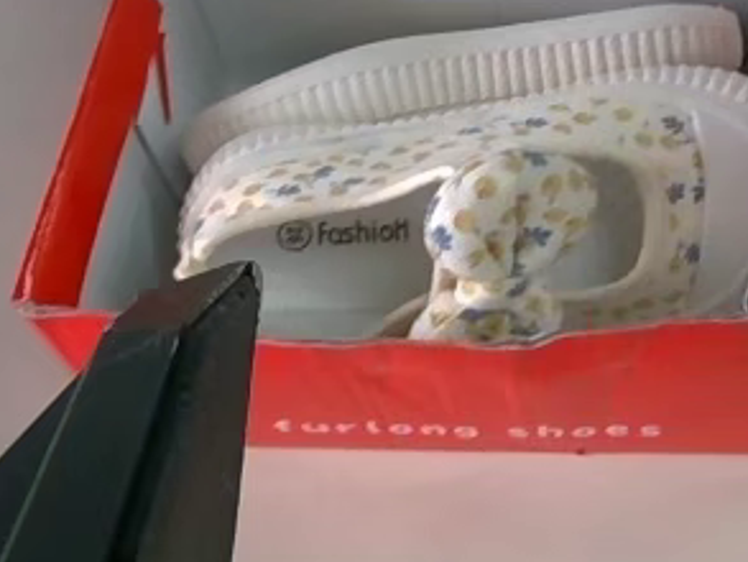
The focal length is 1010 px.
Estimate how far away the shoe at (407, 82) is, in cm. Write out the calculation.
Real size ≈ 15.6 cm
Edge pixels: (192, 123), (736, 21)
Apparent size = sqrt((736 - 192)^2 + (123 - 21)^2) = 553 px
Distance from the camera = focal length * real size / apparent size = 1010 * 15.6 / 553 = 28.5 cm
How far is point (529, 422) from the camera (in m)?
0.26
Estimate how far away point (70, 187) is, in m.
0.25
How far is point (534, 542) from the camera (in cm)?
26.5
